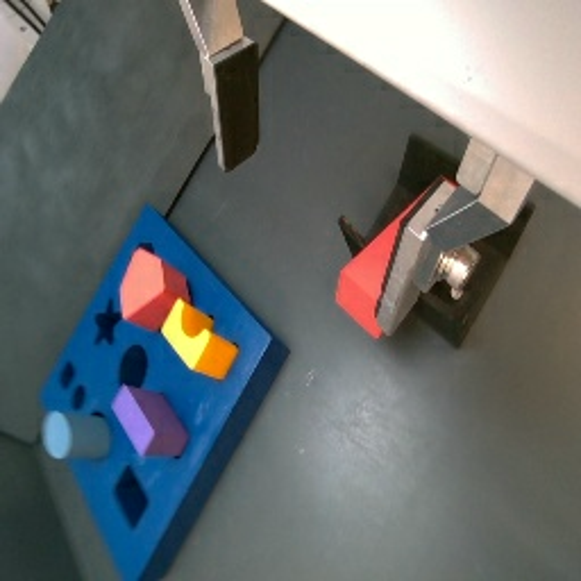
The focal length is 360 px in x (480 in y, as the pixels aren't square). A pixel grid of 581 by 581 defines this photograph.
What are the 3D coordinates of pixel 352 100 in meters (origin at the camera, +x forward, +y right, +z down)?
(0.427, 0.084, -0.174)

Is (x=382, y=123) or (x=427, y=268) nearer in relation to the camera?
(x=427, y=268)

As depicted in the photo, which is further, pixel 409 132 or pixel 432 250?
pixel 409 132

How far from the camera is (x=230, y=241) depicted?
1.469 feet

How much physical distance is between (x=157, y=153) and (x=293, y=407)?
0.311 m

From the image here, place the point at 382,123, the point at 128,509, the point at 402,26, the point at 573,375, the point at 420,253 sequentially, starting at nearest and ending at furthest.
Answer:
the point at 402,26 < the point at 420,253 < the point at 573,375 < the point at 128,509 < the point at 382,123

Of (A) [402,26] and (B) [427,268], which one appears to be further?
(B) [427,268]

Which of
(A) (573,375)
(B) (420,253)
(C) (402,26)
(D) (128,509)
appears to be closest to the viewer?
(C) (402,26)

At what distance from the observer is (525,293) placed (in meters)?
0.312

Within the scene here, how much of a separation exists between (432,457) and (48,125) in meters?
0.511

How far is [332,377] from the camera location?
36.0 centimetres

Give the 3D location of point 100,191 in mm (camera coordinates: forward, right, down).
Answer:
(464, -240, -100)

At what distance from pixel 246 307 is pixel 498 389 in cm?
24.0

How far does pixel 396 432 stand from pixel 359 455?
37 millimetres

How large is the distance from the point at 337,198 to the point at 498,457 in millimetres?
245

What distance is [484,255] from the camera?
325 millimetres

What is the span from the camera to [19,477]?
1.483ft

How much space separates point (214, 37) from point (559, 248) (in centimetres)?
33.0

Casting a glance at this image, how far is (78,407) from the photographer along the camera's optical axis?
1.363ft

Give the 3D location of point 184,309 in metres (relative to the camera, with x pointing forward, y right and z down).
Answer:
(0.330, -0.092, 0.012)

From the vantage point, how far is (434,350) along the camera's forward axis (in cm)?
33.0

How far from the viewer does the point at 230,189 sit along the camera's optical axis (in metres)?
0.467

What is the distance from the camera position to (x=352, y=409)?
1.135 ft
